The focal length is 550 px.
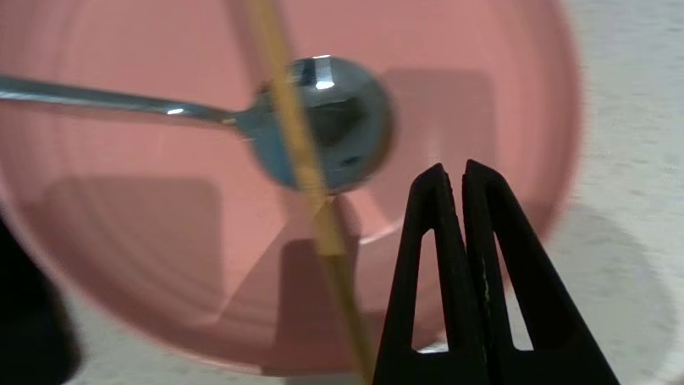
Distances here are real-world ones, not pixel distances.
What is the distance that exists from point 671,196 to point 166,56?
0.720 feet

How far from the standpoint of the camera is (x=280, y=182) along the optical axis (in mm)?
214

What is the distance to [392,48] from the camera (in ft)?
0.752

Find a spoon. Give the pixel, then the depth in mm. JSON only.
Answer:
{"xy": [321, 121], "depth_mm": 217}

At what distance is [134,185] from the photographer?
8.01 inches

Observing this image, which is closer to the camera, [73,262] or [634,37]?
[73,262]

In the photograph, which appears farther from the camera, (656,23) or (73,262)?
(656,23)

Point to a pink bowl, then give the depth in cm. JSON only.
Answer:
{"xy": [127, 237], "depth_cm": 19.6}

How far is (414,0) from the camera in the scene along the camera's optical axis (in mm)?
231

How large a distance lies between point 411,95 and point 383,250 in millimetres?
66

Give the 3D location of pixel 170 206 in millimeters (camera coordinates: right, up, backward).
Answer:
(-60, -5, -205)

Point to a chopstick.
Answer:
(279, 85)

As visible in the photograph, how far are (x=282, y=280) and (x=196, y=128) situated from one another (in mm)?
65

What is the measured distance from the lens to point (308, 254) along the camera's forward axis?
0.678 ft

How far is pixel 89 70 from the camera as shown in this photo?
0.207m

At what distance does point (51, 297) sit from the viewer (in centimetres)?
20.0

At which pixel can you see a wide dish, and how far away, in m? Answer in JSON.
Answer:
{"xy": [127, 195], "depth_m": 0.202}

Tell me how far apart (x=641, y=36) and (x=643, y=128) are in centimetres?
4.8

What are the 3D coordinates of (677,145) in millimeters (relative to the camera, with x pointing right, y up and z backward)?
(155, 22, -238)

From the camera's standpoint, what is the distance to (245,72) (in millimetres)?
224
